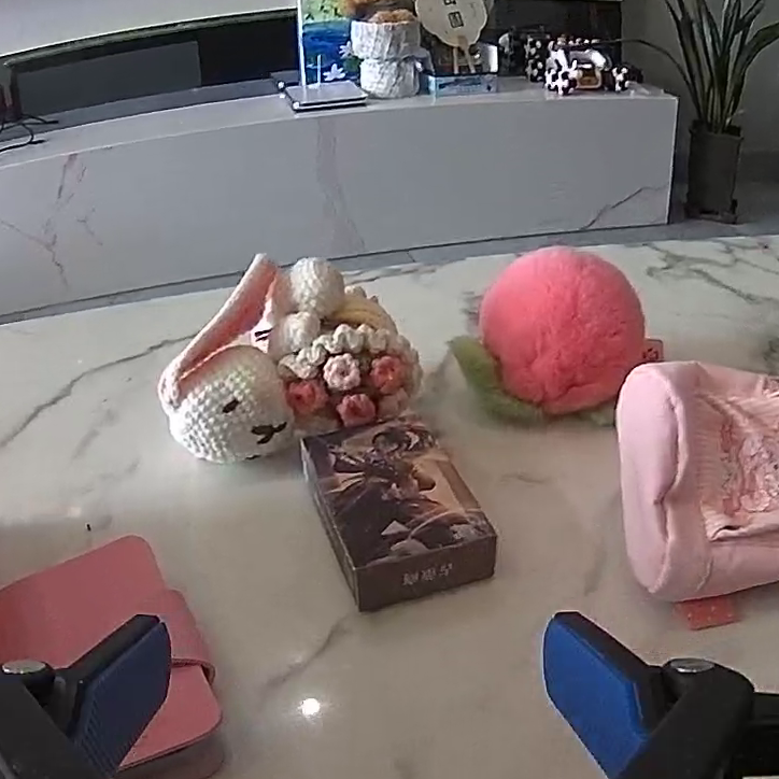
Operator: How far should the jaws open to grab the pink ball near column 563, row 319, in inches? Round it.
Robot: 3
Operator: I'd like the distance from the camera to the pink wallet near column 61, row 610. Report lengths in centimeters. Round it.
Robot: 28
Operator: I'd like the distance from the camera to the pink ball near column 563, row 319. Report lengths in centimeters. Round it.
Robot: 36
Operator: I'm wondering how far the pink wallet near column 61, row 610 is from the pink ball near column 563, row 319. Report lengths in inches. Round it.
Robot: 10
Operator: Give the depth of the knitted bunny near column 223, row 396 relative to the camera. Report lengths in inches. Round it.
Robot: 14
